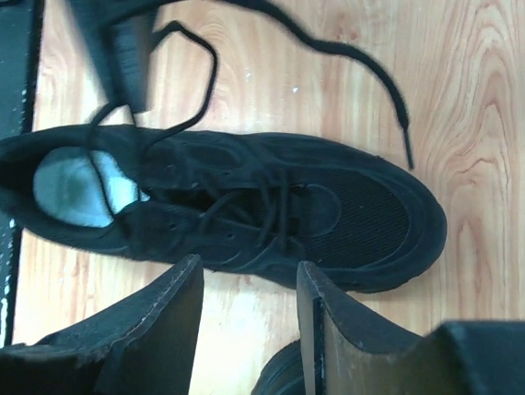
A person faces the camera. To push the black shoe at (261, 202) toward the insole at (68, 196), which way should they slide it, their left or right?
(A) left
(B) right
(B) right
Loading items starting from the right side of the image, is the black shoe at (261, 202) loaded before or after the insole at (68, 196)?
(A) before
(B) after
(A) before
